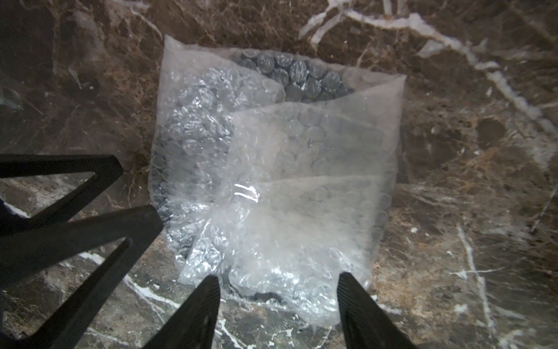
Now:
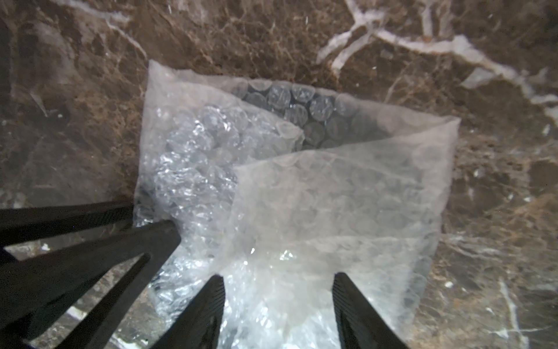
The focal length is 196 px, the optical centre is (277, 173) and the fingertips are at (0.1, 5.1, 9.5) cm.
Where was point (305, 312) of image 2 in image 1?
[290, 244]
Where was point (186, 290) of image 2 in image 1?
[192, 227]
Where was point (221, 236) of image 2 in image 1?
[219, 181]
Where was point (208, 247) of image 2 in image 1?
[209, 192]
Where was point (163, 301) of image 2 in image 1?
[173, 238]
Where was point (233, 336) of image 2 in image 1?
[230, 266]
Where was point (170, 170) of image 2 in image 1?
[180, 123]
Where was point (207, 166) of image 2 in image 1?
[210, 122]
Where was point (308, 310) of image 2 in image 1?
[292, 243]
